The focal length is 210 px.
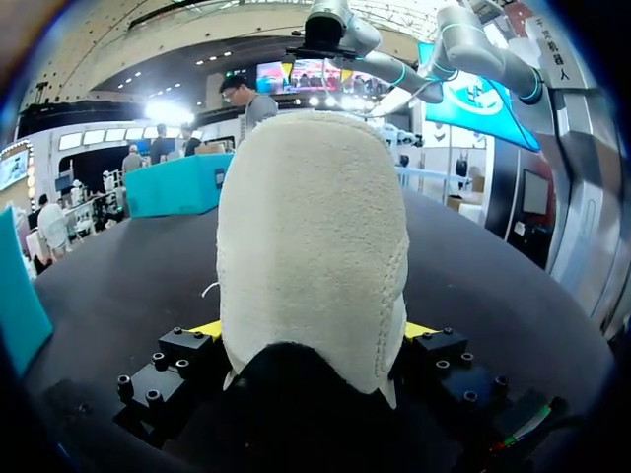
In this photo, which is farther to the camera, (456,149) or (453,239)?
(456,149)

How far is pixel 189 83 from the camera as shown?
387.6 cm

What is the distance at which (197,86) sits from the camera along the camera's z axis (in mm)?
4069

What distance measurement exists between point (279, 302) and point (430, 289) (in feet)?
0.581

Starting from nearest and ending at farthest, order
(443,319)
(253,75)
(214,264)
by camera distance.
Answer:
(443,319)
(214,264)
(253,75)

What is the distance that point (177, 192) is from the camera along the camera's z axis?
1.362 ft

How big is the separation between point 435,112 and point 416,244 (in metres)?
1.315

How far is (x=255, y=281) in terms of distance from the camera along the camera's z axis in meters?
0.056

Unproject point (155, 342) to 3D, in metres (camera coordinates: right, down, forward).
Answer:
(-0.119, 0.076, 0.109)

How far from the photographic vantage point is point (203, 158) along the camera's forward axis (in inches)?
16.46

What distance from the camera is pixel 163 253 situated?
0.247 metres

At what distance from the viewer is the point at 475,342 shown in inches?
4.27

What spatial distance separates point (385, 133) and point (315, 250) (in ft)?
10.136

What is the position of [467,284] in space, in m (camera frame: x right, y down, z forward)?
(0.167, 0.046, 0.178)

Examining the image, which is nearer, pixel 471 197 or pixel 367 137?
pixel 367 137

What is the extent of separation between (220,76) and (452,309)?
7.020 metres

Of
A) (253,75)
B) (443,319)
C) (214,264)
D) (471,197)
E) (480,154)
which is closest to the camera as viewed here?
(443,319)

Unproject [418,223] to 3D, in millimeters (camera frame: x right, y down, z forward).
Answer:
(202, -35, 366)

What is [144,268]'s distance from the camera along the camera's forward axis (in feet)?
0.673

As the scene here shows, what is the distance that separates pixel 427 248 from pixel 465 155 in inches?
144.21

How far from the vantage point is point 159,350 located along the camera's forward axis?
10.4cm
